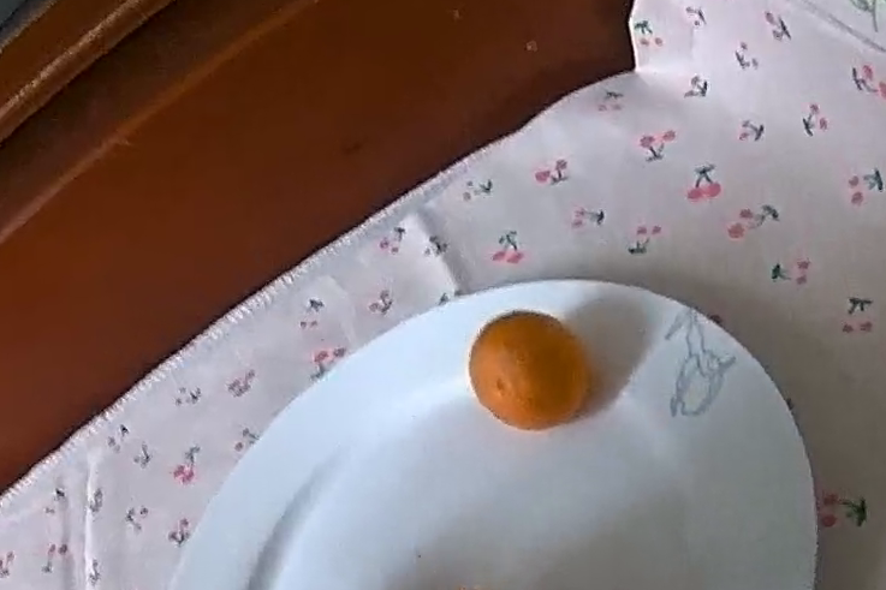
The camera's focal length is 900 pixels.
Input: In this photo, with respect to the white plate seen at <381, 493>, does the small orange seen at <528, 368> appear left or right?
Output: Right
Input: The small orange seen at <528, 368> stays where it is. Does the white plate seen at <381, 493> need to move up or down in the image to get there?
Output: Up
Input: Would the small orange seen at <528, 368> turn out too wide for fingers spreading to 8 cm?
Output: No
